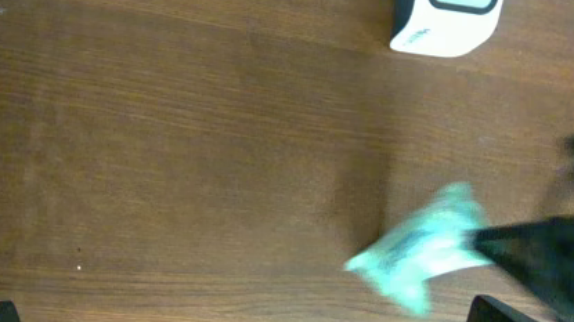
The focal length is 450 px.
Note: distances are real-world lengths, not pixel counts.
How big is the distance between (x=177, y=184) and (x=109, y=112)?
9.2 cm

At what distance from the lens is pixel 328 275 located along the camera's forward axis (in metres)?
0.46

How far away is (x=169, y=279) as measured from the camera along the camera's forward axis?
0.41 m

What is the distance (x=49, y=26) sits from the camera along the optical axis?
398 millimetres

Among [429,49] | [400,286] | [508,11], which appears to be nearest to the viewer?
[400,286]

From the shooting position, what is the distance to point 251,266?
434 millimetres

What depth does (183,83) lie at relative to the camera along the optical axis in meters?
0.43

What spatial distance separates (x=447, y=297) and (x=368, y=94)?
0.23m

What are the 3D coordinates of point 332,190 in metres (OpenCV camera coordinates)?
(0.045, 0.030, 0.461)

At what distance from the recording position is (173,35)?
1.403 feet

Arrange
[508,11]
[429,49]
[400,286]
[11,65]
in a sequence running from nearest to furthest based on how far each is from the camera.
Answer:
[11,65]
[400,286]
[429,49]
[508,11]

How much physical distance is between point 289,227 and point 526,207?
27.4 centimetres

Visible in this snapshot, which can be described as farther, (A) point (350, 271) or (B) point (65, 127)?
(A) point (350, 271)

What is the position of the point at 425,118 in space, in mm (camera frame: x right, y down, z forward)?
(146, -46, 494)

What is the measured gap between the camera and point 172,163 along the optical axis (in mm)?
420

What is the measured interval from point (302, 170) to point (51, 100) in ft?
0.81

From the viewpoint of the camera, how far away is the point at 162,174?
417mm

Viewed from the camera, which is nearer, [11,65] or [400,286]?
[11,65]

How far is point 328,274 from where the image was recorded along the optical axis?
0.46 m

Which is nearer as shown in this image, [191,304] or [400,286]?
[191,304]

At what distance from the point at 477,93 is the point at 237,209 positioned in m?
0.29

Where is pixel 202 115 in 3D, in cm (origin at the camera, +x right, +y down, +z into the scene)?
(-8.2, -4.4, 43.1)

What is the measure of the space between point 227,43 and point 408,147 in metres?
0.22
